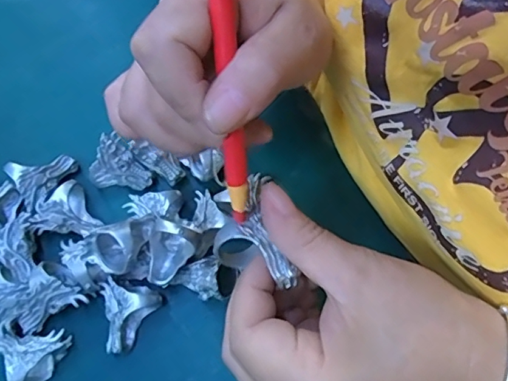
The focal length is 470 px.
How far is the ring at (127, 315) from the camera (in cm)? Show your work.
Edges: (111, 277), (111, 353)
True span: about 4.2 cm
Apparent span = 353 - 277 = 76 px
Depth = focal length * true span / apparent span = 470 * 4.2 / 76 = 26.0 cm
